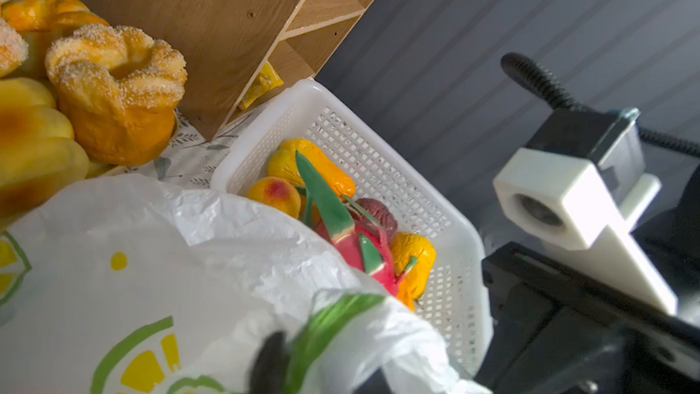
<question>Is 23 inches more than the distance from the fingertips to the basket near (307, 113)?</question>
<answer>Yes</answer>
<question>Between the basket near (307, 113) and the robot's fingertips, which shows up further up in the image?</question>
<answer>The basket near (307, 113)</answer>
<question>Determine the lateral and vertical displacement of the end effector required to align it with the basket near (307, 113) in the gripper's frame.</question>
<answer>Left by 0.3 inches and down by 3.3 inches</answer>
